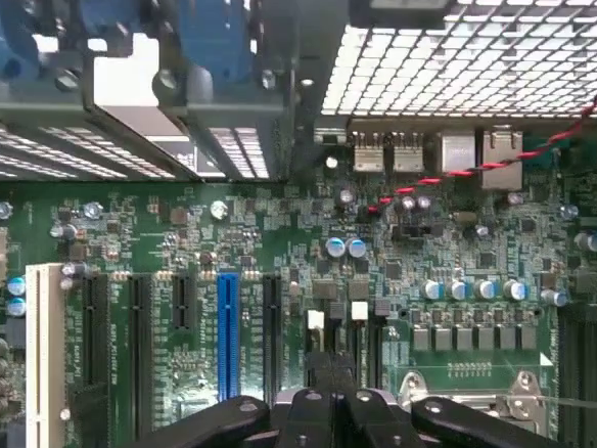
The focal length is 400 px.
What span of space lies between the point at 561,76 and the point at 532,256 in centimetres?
10.6

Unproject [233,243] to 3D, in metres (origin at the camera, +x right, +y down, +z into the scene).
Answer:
(-0.031, 0.009, 0.191)

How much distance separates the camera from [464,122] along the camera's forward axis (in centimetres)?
15.9

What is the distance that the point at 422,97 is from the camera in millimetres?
135

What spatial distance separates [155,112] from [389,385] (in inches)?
6.37

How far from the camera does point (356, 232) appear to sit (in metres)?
0.193

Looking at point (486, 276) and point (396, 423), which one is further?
point (486, 276)

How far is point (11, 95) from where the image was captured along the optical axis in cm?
8.2

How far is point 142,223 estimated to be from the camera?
190 mm

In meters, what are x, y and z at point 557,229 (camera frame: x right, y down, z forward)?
(0.128, 0.003, 0.196)

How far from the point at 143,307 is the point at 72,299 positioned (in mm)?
36

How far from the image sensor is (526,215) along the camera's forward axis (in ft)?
0.642

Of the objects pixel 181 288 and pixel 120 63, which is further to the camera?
pixel 181 288

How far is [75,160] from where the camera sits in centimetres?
13.7

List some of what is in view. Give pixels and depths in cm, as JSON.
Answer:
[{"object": "motherboard", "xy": [282, 251], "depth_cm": 19.2}]

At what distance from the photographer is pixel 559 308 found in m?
0.192

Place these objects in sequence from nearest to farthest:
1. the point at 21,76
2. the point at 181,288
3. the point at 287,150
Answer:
1. the point at 21,76
2. the point at 287,150
3. the point at 181,288

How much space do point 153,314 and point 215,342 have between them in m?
0.032
